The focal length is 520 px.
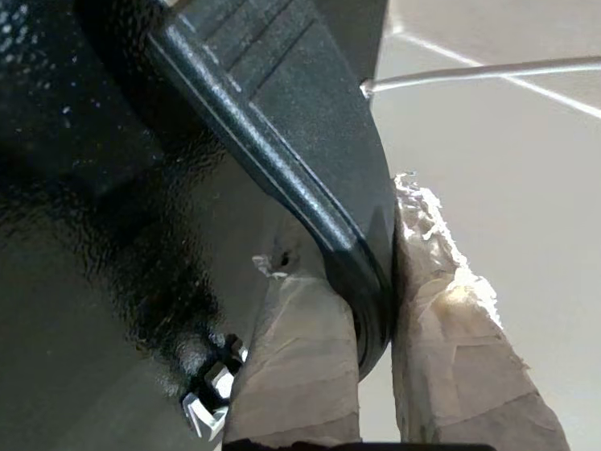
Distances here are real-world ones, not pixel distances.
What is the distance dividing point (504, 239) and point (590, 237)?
7.5 centimetres

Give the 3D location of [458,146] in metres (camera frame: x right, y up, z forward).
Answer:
(0.157, 0.079, 0.513)

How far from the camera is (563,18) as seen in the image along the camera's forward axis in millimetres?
368

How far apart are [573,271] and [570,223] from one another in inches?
1.80

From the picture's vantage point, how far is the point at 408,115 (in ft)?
1.768

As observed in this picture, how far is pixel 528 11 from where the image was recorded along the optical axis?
38.2 centimetres

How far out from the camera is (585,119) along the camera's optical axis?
1.559 ft

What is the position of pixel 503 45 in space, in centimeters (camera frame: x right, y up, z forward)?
(17.5, 15.5, 44.1)

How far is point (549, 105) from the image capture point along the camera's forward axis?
48.8 centimetres

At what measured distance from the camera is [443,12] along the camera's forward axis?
439 mm

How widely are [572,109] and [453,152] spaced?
0.116m

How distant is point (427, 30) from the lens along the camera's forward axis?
48.0cm

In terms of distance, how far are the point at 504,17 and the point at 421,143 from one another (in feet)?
0.503

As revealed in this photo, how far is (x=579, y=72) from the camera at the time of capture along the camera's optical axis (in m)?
0.423

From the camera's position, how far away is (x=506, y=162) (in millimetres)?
493

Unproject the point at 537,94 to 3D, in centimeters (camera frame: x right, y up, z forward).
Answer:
(22.9, 12.6, 49.2)
